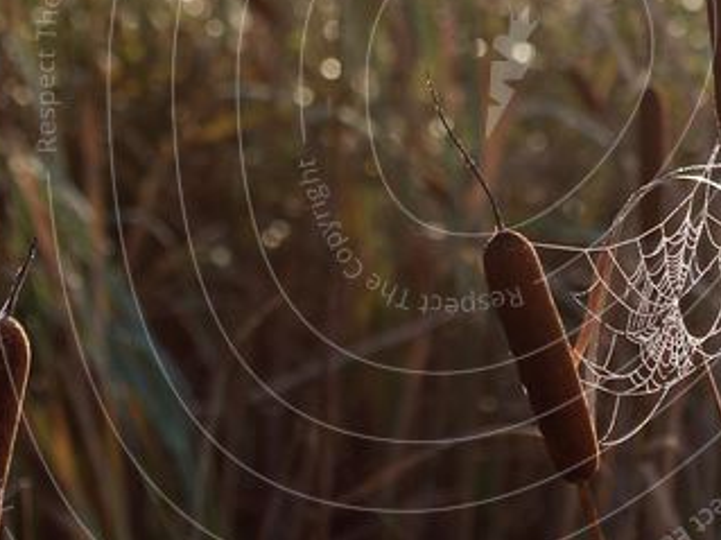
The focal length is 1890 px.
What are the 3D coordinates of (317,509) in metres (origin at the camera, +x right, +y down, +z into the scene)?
(-0.04, 0.26, 2.05)

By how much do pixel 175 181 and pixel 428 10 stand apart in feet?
1.75

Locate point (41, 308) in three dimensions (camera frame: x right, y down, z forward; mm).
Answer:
(-350, 41, 2122)

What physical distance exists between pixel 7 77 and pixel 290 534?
2.57ft

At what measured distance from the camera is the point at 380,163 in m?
2.43

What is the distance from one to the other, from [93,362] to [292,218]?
0.53m

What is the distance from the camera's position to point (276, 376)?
2.33 meters

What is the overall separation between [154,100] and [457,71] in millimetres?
508

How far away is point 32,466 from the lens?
2.11 m

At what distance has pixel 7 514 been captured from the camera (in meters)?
2.00

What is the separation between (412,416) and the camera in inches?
90.8

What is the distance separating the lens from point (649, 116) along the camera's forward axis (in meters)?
1.17

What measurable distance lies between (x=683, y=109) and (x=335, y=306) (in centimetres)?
56

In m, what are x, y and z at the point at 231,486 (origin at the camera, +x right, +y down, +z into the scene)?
(-0.15, 0.25, 2.24)

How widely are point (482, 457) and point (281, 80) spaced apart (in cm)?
67

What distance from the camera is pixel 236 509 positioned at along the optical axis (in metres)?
2.23

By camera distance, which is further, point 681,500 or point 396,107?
point 396,107

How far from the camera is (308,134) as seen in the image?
2581 millimetres

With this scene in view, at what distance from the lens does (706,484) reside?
2.04 meters

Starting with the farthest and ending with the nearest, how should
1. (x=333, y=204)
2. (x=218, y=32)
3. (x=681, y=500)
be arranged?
(x=218, y=32)
(x=333, y=204)
(x=681, y=500)

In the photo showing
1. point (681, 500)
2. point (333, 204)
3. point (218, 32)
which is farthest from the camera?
point (218, 32)

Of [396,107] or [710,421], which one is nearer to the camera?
[710,421]
